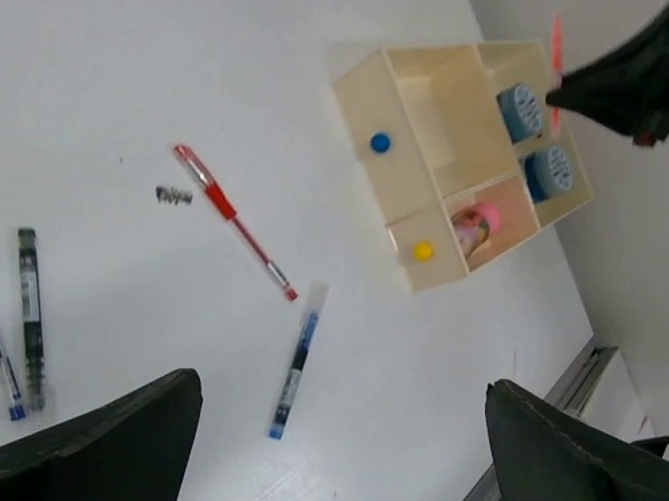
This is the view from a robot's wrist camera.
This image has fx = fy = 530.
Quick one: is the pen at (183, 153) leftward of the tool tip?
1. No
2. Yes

2

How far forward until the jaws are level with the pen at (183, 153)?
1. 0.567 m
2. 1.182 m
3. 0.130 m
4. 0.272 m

4

